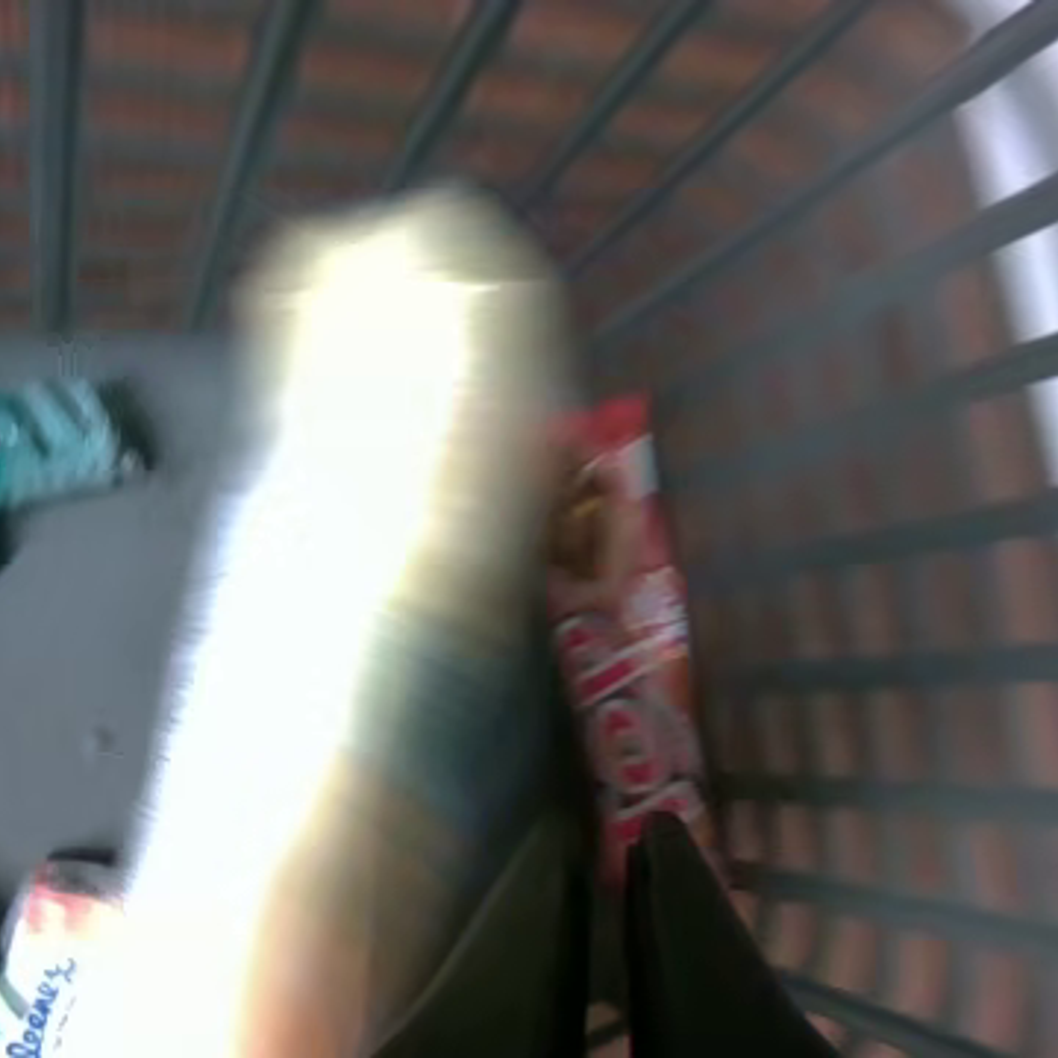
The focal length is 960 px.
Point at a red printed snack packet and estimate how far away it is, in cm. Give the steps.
Position in the image: (615, 586)
Opposite edges: (557, 648), (685, 632)
Span in the image = √((685 − 557)² + (648 − 632)²) = 129 px
Actual span ≈ 4.5 cm
Depth = focal length × actual span ÷ span in the image = 960 × 4.5 ÷ 129 = 33.5 cm
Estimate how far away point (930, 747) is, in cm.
25.2
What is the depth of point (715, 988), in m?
0.06
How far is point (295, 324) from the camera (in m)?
0.28
